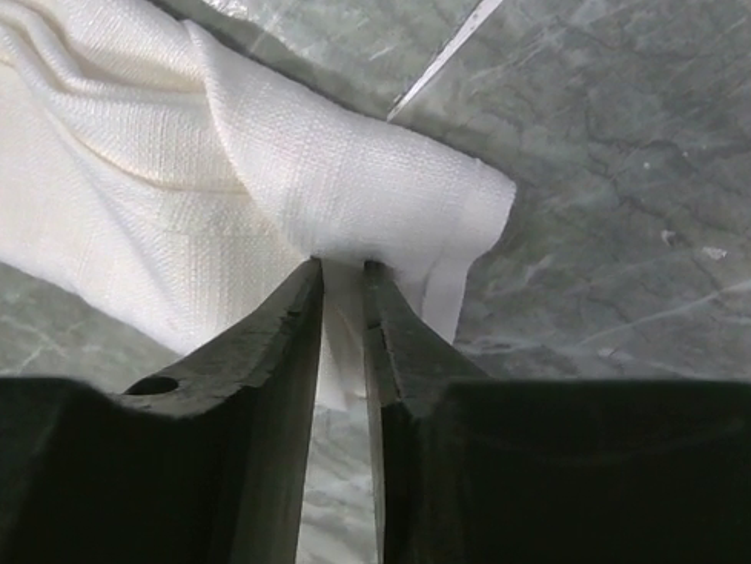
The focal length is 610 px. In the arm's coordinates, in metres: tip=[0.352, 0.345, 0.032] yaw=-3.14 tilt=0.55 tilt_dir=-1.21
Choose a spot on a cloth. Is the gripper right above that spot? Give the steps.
Cloth: at (68, 132)
Spot straight below the gripper: (340, 277)
Gap right in the image ≈ -0.068 m
Gap up in the image ≈ 0.034 m
Image right, in the arm's axes = (cos(yaw), sin(yaw)) = (cos(-3.14), sin(-3.14)) = (-1.000, -0.002)
Image up, in the arm's axes = (-sin(yaw), cos(yaw)) = (0.002, -1.000)
Move = gap right × image right + gap up × image up = -0.068 × (-1.000, -0.002) + 0.034 × (0.002, -1.000) = (0.068, -0.034) m
Goal = tip + move = (0.352, 0.345) + (0.068, -0.034) = (0.420, 0.311) m
Distance to move = √(0.068² + (-0.034)²) = 0.076 m
Lined up (within 0.02 m)? 0.076 ≥ 0.02, so no
